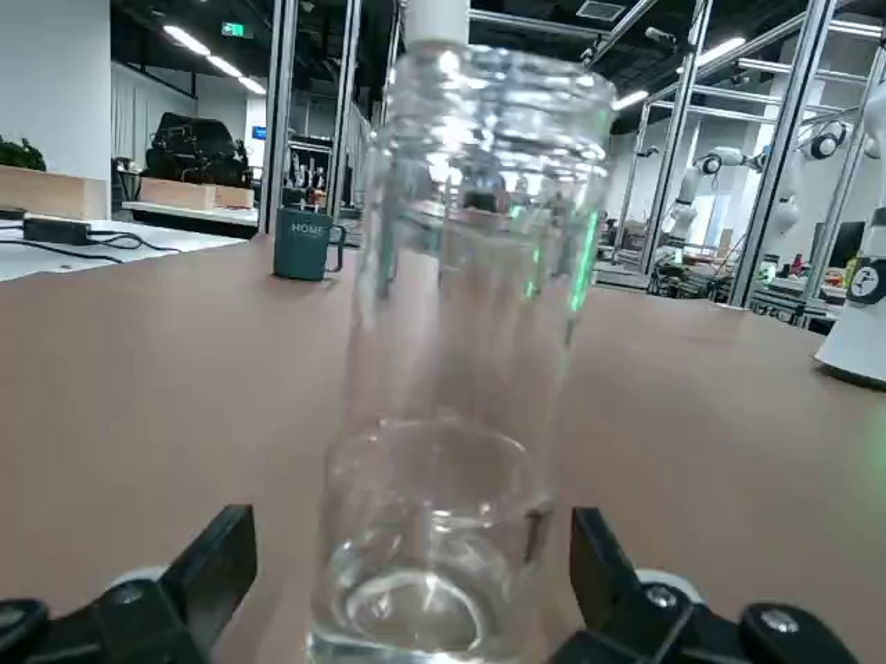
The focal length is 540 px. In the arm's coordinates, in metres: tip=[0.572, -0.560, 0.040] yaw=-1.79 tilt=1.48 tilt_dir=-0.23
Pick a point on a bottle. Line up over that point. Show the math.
Bottle: pixel (439, 400)
Spot straight below the gripper: (417, 513)
Offset right in the picture ≈ 0.002 m
Offset up in the picture ≈ 0.012 m
Picture right, in the arm's axes = (cos(yaw), sin(yaw)) = (cos(-1.79), sin(-1.79)) = (-0.217, -0.976)
Picture up, in the arm's axes = (-sin(yaw), cos(yaw)) = (0.976, -0.217)
Move = offset right × picture right + offset up × picture up = 0.002 × (-0.217, -0.976) + 0.012 × (0.976, -0.217) = (0.011, -0.005) m
Target = tip + move = (0.572, -0.560) + (0.011, -0.005) = (0.583, -0.565) m
Length of the move = √(0.011² + (-0.005)²) = 0.012 m
Lined up to begin with (within 0.02 m)? 0.012 < 0.02, so yes
